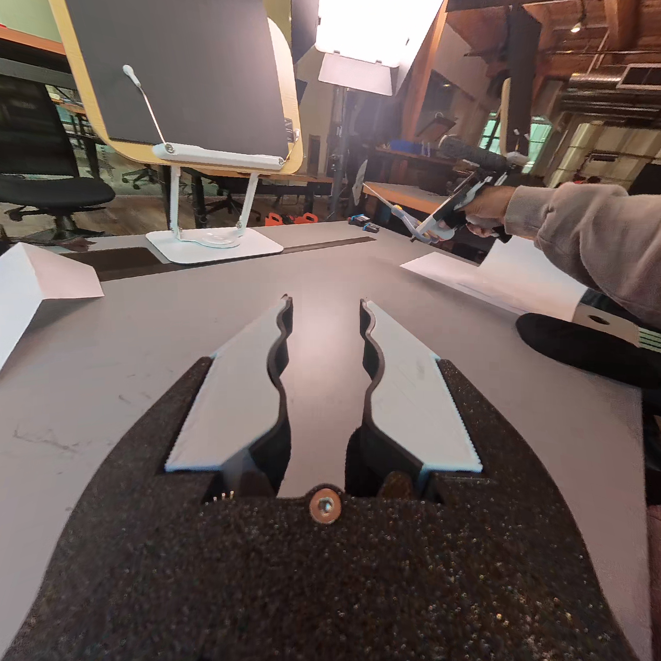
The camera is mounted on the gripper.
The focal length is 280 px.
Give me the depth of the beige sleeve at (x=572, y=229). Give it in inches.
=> ~15.8 in
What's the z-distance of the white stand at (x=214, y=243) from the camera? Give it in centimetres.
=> ~53.3 cm
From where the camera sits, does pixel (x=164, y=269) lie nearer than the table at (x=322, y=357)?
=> No
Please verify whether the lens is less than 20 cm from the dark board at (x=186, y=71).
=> No
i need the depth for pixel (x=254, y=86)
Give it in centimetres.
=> ~46.5 cm
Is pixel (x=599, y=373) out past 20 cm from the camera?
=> Yes
